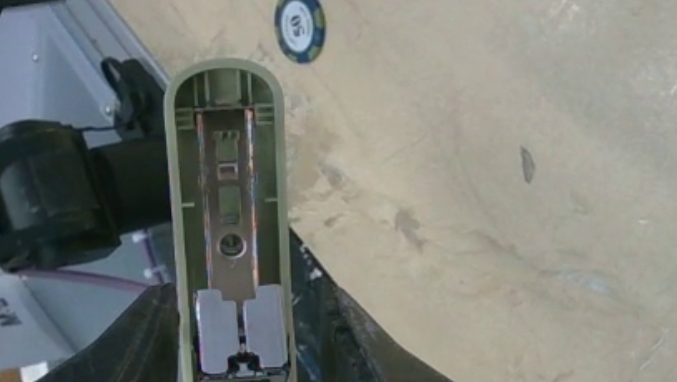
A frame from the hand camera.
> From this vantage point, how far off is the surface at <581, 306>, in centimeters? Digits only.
29.6
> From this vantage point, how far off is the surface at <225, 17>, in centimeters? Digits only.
43.9
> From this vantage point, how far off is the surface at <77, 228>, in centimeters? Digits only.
40.9
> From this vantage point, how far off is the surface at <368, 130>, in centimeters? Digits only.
36.6
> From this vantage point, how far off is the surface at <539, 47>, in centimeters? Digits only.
28.4
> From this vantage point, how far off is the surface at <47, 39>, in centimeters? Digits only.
66.6
